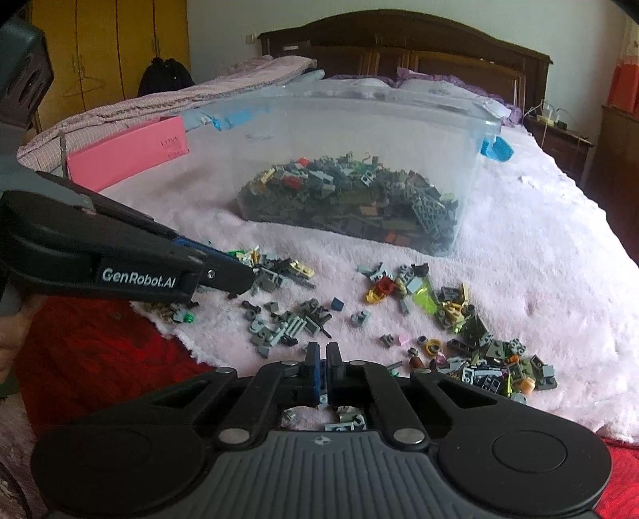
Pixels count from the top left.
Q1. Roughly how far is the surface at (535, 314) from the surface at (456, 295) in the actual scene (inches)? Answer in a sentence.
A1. The 3D distance between the surface at (535, 314) and the surface at (456, 295) comes to 3.1 in.

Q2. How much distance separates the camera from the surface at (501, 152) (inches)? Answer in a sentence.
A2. The distance between the camera and the surface at (501, 152) comes out to 8.9 in.

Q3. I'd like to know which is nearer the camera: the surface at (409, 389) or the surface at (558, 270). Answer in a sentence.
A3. In this photo, of the surface at (409, 389) and the surface at (558, 270), the one closer to the camera is the surface at (409, 389).

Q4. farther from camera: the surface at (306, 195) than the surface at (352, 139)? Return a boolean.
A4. true

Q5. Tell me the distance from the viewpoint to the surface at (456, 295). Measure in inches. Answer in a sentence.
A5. Measured from the camera, the surface at (456, 295) is 8.7 in away.

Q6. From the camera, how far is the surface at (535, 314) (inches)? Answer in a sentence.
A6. In camera coordinates, the surface at (535, 314) has a depth of 8.1 in.

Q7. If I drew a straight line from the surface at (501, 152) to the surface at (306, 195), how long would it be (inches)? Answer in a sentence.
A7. The vector from the surface at (501, 152) to the surface at (306, 195) has a length of 7.8 in.

